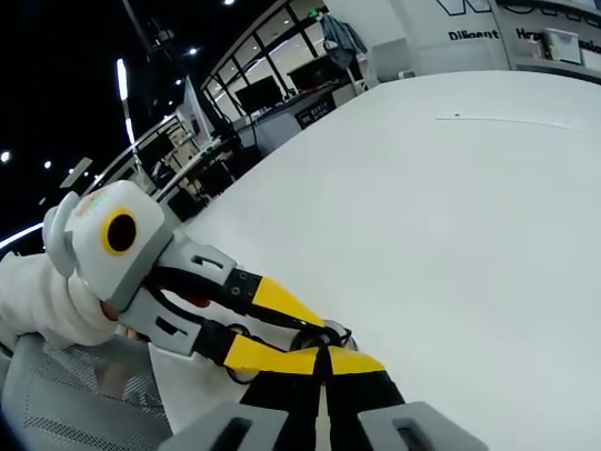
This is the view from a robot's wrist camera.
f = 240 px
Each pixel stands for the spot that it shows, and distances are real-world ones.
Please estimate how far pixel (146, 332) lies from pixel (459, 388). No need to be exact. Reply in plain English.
My estimate is 18 centimetres.
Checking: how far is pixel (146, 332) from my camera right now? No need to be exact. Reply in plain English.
It's about 11 centimetres away.
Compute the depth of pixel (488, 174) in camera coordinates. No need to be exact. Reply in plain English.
It's 18 centimetres away.
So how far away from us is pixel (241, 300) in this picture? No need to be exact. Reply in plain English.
14 centimetres, roughly.
